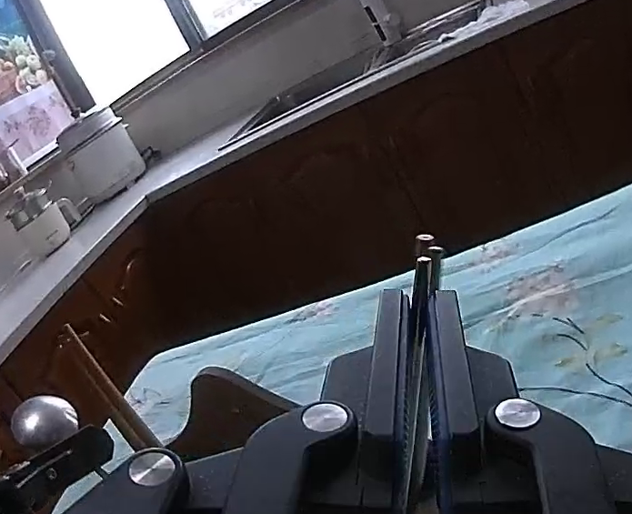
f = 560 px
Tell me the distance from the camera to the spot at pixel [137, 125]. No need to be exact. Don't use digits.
Two hundred twenty-one centimetres

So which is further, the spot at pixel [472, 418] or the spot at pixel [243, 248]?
The spot at pixel [243, 248]

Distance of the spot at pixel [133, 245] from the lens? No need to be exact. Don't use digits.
One hundred fifty-two centimetres

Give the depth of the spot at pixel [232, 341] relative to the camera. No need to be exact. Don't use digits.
Sixty-five centimetres

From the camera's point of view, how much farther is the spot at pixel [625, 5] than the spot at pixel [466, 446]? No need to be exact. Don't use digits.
Eighty-nine centimetres

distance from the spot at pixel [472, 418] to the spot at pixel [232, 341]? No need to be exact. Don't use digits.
Fifty-eight centimetres

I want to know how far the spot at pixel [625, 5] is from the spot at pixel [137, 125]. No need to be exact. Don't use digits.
One hundred eighty-seven centimetres

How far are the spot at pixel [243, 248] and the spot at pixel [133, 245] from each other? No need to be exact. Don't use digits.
Thirty-two centimetres

